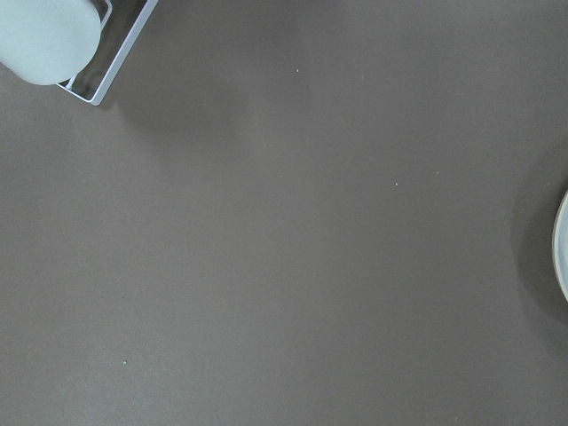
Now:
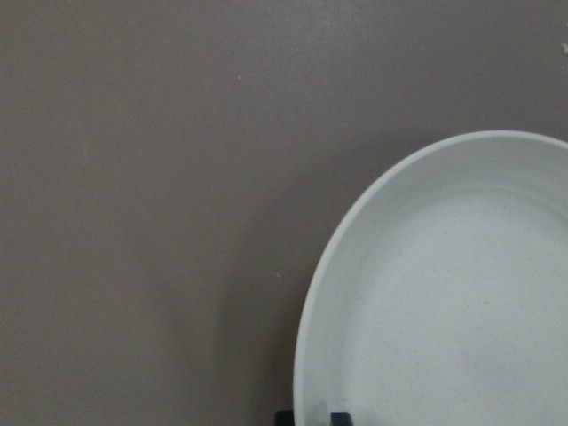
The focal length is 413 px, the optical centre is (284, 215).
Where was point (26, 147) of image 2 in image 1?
[451, 116]
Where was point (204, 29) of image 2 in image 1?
[532, 63]
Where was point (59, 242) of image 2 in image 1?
[461, 157]
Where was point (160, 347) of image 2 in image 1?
[493, 205]
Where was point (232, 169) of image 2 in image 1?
[534, 133]
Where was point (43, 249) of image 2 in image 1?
[454, 159]
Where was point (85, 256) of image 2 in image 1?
[470, 164]
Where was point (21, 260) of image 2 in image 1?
[446, 162]
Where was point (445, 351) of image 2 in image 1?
out of view
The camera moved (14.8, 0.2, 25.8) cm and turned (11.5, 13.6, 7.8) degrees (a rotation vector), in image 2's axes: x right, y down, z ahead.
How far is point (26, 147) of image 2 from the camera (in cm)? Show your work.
Match in image 1: (451, 116)
Lens distortion: small
With the camera's turn undone = (451, 116) rotated by (-11.5, -13.6, -7.8) degrees = (334, 191)
Disparity in x = 334 - 26 = 308 px
Pixels from centre = 334 - 284 = 50 px
Depth = (focal length · move right - pixels from centre · move ahead) / disparity = (413 · 14.8 - 50 · 25.8) / 308 = (6112.4 - 1290) / 308 = 4822.4 / 308 = 15.7 cm
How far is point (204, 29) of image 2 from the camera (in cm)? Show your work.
Match in image 1: (532, 63)
Lens distortion: small
With the camera's turn undone = (532, 63) rotated by (-11.5, -13.6, -7.8) degrees = (391, 140)
Disparity in x = 391 - 204 = 187 px
Pixels from centre = 391 - 284 = 107 px
Depth = (focal length · move right - pixels from centre · move ahead) / disparity = (413 · 14.8 - 107 · 25.8) / 187 = (6112.4 - 2760.6) / 187 = 3351.8 / 187 = 17.9 cm
